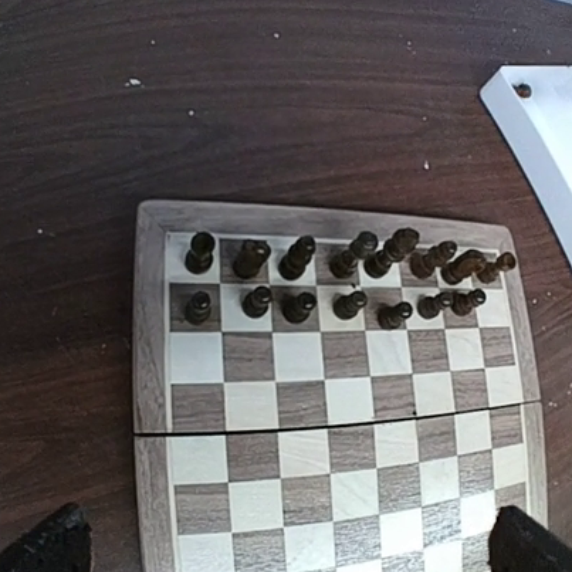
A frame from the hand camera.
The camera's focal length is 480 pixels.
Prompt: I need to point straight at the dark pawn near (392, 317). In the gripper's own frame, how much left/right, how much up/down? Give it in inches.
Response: Right 2.5 in, down 1.9 in.

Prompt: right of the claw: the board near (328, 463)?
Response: Yes.

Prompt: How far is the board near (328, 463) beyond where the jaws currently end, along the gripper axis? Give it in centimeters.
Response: Approx. 14.3 cm.

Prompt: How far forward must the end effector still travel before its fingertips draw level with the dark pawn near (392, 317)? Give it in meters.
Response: Approx. 0.199 m.

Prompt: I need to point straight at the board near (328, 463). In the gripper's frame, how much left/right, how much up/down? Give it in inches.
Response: Right 0.9 in, down 4.7 in.

